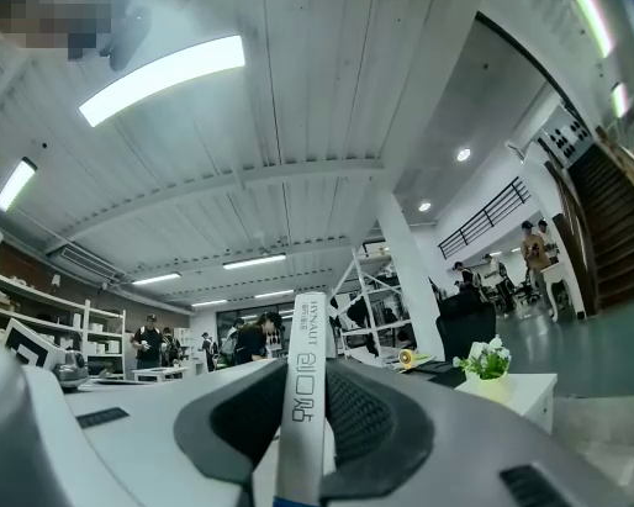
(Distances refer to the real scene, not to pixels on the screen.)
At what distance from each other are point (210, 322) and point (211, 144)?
5514 millimetres

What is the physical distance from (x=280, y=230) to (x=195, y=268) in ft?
6.758

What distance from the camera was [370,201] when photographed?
8.888ft

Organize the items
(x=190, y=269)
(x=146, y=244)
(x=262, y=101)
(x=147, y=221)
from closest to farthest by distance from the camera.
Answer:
(x=262, y=101), (x=147, y=221), (x=146, y=244), (x=190, y=269)

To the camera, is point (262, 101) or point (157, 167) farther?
point (157, 167)

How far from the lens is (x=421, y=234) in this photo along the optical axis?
8368 mm

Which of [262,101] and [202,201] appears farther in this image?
[202,201]

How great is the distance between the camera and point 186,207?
2242 mm

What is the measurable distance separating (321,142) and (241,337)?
2263 mm

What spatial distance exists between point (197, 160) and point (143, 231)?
1763mm

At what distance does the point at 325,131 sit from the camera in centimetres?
176.9

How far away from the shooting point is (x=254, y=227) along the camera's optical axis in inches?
118.84

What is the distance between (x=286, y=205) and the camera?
8.891 ft

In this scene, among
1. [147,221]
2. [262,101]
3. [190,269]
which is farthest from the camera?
[190,269]

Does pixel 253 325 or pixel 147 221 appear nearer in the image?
pixel 253 325

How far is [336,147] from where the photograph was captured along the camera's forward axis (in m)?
1.967

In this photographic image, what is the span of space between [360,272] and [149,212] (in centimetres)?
298.4

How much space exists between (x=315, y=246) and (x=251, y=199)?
1.732 metres

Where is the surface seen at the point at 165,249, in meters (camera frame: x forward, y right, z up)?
(2.914, -2.828, 0.120)

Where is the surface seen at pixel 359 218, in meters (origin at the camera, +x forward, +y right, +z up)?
(3.219, 0.743, 0.608)

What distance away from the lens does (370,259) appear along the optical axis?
2361mm

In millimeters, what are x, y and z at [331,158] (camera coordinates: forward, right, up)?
(2093, 171, 1120)

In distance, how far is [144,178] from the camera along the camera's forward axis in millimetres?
1606
